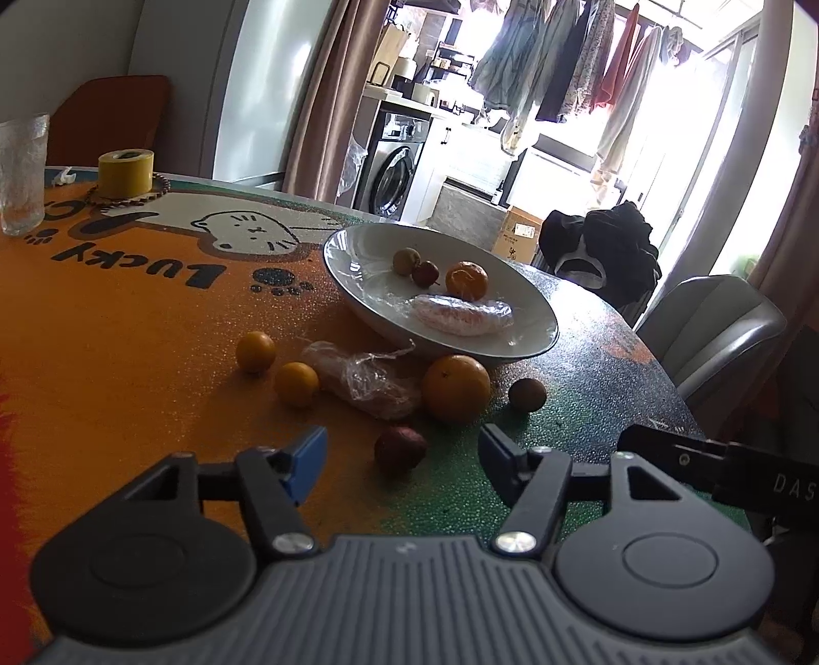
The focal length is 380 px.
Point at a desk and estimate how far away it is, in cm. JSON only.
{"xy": [128, 327], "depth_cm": 20.5}
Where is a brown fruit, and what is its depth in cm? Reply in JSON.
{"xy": [528, 394], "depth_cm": 24.8}
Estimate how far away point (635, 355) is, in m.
0.40
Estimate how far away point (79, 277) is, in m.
0.22
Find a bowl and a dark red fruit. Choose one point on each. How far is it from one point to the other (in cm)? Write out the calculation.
Bowl: pixel (358, 240), depth ≈ 33.5 cm
Dark red fruit: pixel (401, 450), depth ≈ 18.0 cm
Difference across the image ≈ 15.0 cm
Depth difference = 33.5 - 18.0 = 15.5 cm
Straight-line distance = √(difference across the image² + depth difference²) = √(15.0² + 15.5²) = 21.6 cm
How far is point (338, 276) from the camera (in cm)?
26.1
